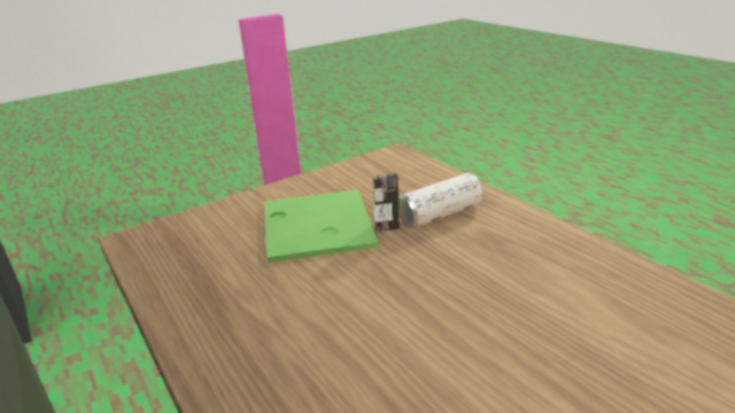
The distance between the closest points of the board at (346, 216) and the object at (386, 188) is 0.006 metres.
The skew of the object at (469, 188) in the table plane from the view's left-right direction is 32°.
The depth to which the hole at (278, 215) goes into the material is 0.005 metres.
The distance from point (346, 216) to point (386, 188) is 0.093 metres.
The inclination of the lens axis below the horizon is 29°.
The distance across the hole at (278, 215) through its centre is 0.027 metres.
